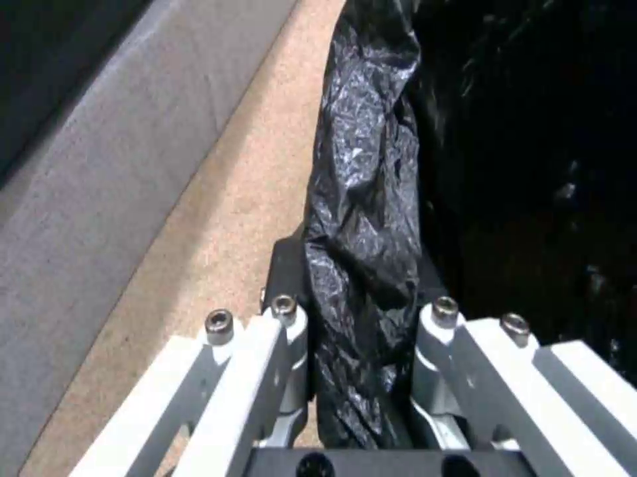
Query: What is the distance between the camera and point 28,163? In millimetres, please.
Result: Roughly 293 millimetres from the viewpoint.
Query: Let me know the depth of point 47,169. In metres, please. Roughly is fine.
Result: Approximately 0.31 metres.
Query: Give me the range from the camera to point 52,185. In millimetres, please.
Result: About 315 millimetres from the camera.
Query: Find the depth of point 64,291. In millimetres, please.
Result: 346 millimetres or so.
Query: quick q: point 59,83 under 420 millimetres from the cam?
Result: yes
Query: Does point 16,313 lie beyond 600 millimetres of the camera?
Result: no
